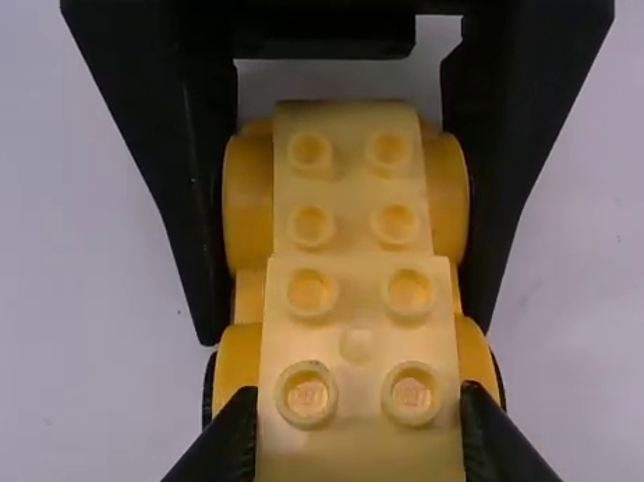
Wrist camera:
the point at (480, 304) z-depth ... 12.2 cm
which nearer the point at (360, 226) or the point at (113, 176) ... the point at (360, 226)
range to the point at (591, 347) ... 14.1 cm
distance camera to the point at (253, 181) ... 11.1 cm
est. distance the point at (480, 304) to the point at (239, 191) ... 5.9 cm
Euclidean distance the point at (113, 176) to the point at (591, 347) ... 14.1 cm
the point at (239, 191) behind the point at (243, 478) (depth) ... 3.5 cm
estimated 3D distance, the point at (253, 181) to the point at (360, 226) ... 2.4 cm
